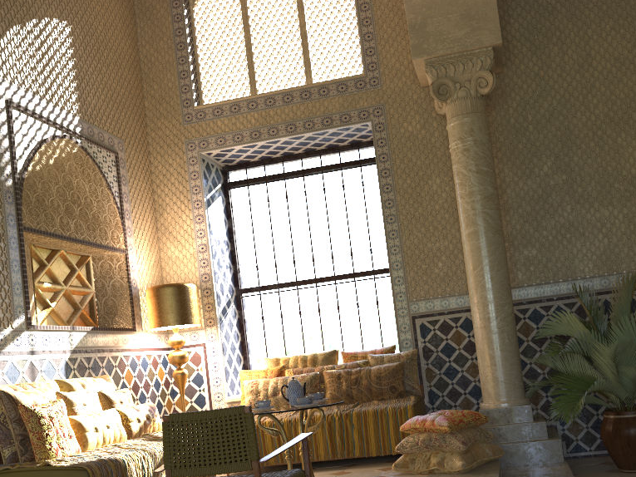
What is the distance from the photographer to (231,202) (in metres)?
12.9

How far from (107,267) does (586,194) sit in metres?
6.93

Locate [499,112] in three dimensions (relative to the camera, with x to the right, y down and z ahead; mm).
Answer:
(2678, -1852, 10965)

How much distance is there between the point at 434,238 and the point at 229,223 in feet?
12.3

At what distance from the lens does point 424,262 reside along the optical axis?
1094 cm

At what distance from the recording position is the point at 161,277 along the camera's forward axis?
11952 mm

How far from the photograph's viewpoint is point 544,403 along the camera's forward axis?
10228 mm

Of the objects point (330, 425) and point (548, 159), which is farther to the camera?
point (548, 159)

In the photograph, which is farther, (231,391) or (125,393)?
(231,391)

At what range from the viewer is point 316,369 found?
35.0ft

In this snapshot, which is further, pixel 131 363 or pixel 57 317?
pixel 131 363

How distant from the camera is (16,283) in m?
8.41

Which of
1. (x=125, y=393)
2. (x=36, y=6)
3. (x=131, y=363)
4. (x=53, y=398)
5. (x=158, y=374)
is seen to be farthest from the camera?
(x=158, y=374)

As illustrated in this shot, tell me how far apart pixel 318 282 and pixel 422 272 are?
2.09 m

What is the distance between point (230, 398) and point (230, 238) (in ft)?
9.39

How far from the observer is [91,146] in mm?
10579

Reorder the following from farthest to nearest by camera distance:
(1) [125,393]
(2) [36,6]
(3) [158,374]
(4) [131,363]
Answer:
(3) [158,374], (4) [131,363], (2) [36,6], (1) [125,393]

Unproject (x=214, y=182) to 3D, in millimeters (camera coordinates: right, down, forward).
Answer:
(-1709, -920, 12531)

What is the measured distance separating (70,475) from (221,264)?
567 centimetres

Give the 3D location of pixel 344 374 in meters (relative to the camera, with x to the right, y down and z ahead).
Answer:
(0.37, 1.92, 10.28)

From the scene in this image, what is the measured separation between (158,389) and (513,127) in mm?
6597

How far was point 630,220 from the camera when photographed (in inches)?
404

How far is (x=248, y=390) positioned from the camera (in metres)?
10.6
